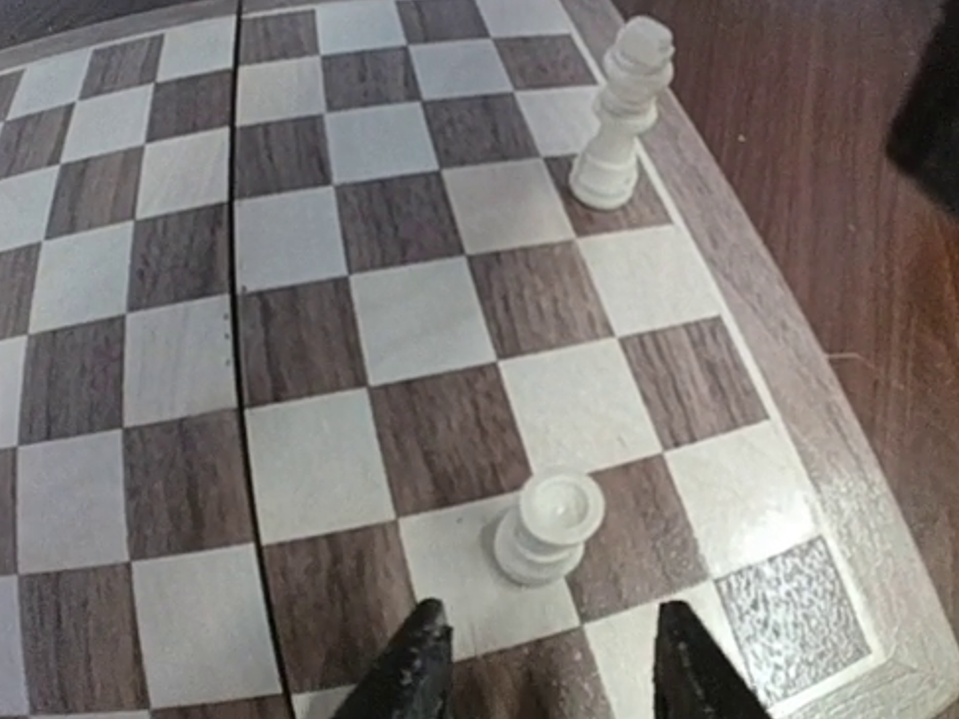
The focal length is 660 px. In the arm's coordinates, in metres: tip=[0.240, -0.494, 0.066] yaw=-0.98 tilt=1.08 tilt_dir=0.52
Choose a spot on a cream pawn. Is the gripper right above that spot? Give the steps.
Cream pawn: pixel (550, 528)
Spot straight below the gripper: (536, 649)
Gap right in the picture ≈ -0.001 m
Gap up in the picture ≈ 0.016 m
Picture right, in the arm's axes = (cos(yaw), sin(yaw)) = (cos(-0.98), sin(-0.98)) = (0.557, -0.830)
Picture up, in the arm's axes = (-sin(yaw), cos(yaw)) = (0.830, 0.557)
Move = gap right * picture right + gap up * picture up = -0.001 * (0.557, -0.830) + 0.016 * (0.830, 0.557) = (0.013, 0.010) m
Target = tip + move = (0.240, -0.494) + (0.013, 0.010) = (0.253, -0.484) m
Distance to move = sqrt(0.013^2 + 0.010^2) = 0.016 m
Lined up (within 0.02 m)? 0.016 < 0.02, so yes
